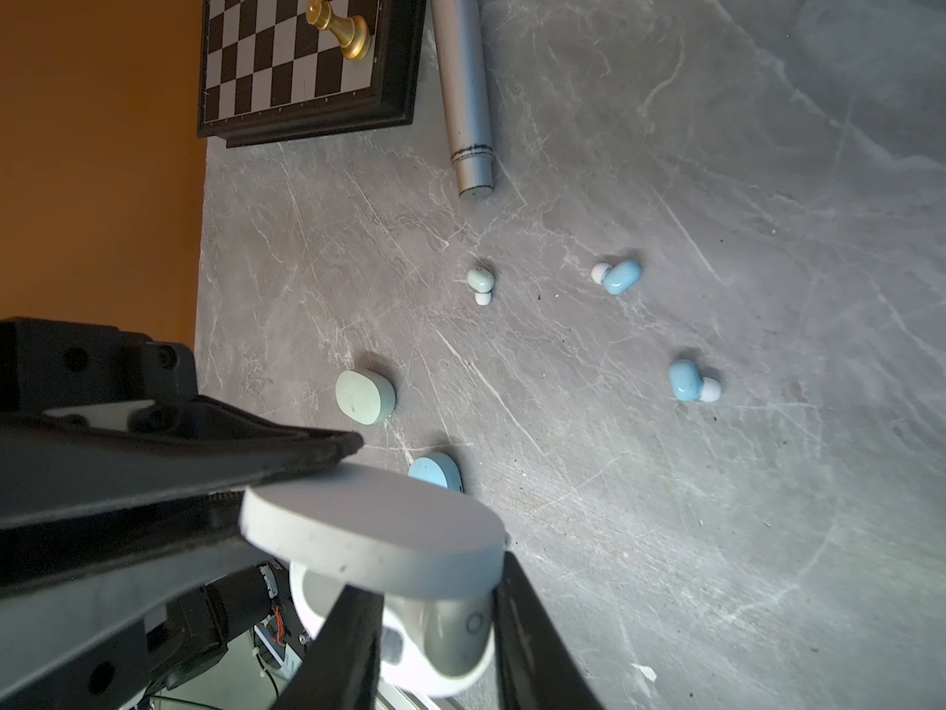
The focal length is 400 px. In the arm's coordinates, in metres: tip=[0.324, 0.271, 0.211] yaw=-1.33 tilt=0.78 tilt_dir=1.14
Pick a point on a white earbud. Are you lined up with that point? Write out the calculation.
White earbud: pixel (455, 633)
Where the gripper would land if lowered straight down: (620, 423)
Offset right in the picture: about 0.006 m, after correcting for the viewing angle (in raw pixels, the point is left of the landing spot)
Offset up in the picture: about -0.013 m
Picture right, in the arm's axes = (cos(yaw), sin(yaw)) = (cos(-1.33), sin(-1.33)) = (0.238, -0.971)
Picture up, in the arm's axes = (-sin(yaw), cos(yaw)) = (0.971, 0.238)
Move = offset right * picture right + offset up * picture up = 0.006 * (0.238, -0.971) + (-0.013) * (0.971, 0.238) = (-0.011, -0.009) m
Target = tip + move = (0.324, 0.271) + (-0.011, -0.009) = (0.313, 0.262) m
Distance to move = sqrt((-0.011)^2 + (-0.009)^2) = 0.014 m
Lined up (within 0.02 m)? 0.014 < 0.02, so yes
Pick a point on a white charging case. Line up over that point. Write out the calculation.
White charging case: pixel (421, 679)
Where the gripper would land if lowered straight down: (620, 423)
Offset right in the picture: about -0.004 m
Offset up in the picture: about -0.028 m
Picture right, in the arm's axes = (cos(yaw), sin(yaw)) = (cos(-1.33), sin(-1.33)) = (0.238, -0.971)
Picture up, in the arm's axes = (-sin(yaw), cos(yaw)) = (0.971, 0.238)
Move = offset right * picture right + offset up * picture up = -0.004 * (0.238, -0.971) + (-0.028) * (0.971, 0.238) = (-0.028, -0.003) m
Target = tip + move = (0.324, 0.271) + (-0.028, -0.003) = (0.296, 0.268) m
Distance to move = sqrt((-0.028)^2 + (-0.003)^2) = 0.028 m
Already lined up (within 0.02 m)? 0.028 >= 0.02, so no
